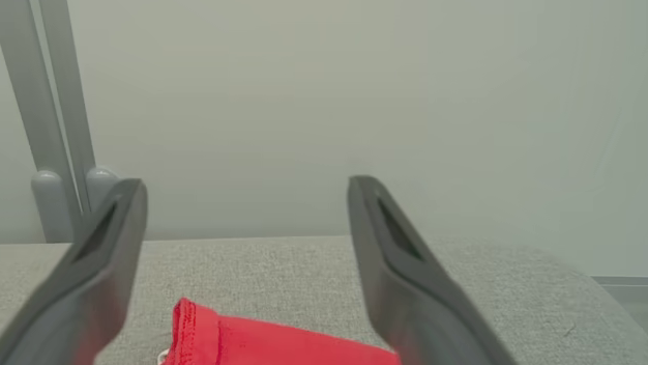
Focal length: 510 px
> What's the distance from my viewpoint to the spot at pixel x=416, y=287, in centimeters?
8.7 cm
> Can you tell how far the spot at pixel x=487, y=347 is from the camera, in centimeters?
7.7 cm
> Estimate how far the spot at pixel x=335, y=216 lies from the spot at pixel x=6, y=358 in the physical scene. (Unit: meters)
0.653 m
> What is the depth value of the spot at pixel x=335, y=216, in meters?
0.714 m
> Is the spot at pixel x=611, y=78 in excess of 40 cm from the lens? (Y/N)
Y
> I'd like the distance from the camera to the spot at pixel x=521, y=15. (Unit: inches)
23.4 in
